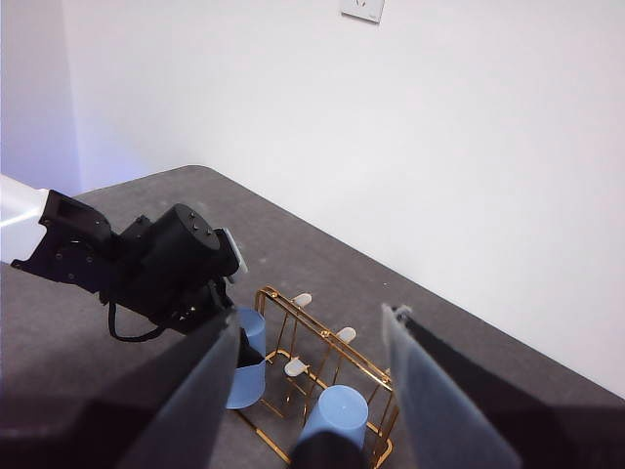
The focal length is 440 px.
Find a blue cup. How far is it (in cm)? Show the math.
Location: (339, 412)
Opposite edges: (312, 412), (366, 418)
Apparent size = √((366 − 312)² + (418 − 412)²) = 54 px
Actual size ≈ 6.0 cm
Depth = focal length × actual size ÷ apparent size = 440 × 6.0 ÷ 54 = 48.9 cm
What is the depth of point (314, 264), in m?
0.931
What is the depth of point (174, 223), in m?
0.389
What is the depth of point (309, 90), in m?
0.932
